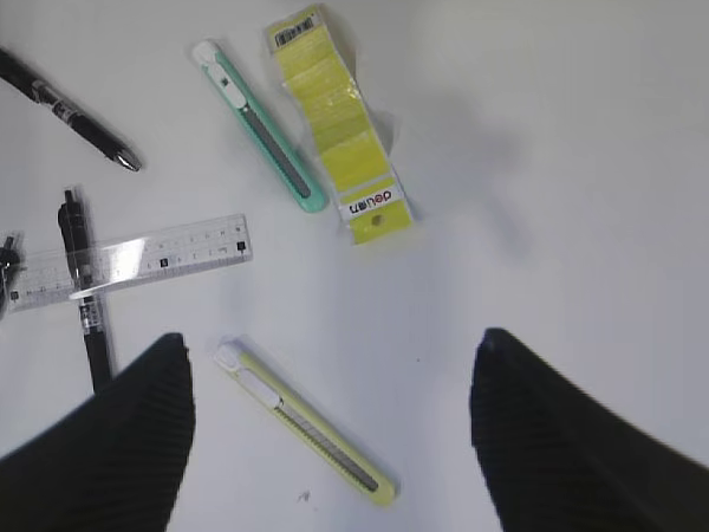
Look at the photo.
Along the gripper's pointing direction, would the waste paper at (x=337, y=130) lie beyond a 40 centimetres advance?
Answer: no
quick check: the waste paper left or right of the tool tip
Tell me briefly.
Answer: Confirmed: right.
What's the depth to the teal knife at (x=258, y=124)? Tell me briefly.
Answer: The depth is 35.0 centimetres.
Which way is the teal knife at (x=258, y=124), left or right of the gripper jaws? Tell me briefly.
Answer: I'm going with left.
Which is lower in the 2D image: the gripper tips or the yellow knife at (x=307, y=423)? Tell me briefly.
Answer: In the 2D image, the yellow knife at (x=307, y=423) appears lower than the gripper tips.
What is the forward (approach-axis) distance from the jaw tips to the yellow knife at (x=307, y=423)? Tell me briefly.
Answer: 15.6 centimetres ahead.
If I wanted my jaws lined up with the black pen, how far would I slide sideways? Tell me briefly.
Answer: I'd say 15.1 centimetres to the left.
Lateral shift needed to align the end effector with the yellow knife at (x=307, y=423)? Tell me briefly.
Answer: About 0.9 centimetres to the left, I think.
